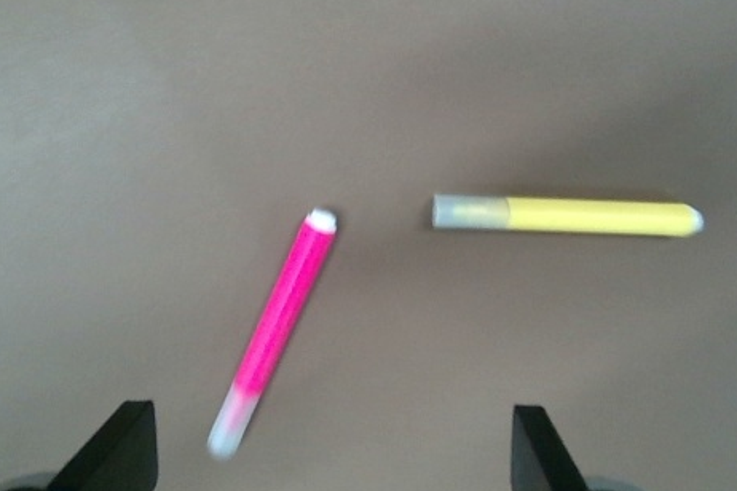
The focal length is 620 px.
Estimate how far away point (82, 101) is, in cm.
28.0
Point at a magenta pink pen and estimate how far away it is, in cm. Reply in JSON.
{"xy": [316, 236], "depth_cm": 29.1}
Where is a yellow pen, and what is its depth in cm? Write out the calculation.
Pixel: (453, 212)
Endpoints: (432, 211), (702, 220)
Apparent span = √((702 − 432)² + (220 − 211)²) = 270 px
Real span ≈ 13.6 cm
Depth = focal length × real span / apparent span = 620 × 13.6 / 270 = 31.2 cm
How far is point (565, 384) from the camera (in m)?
0.33
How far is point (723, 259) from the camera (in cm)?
32.2
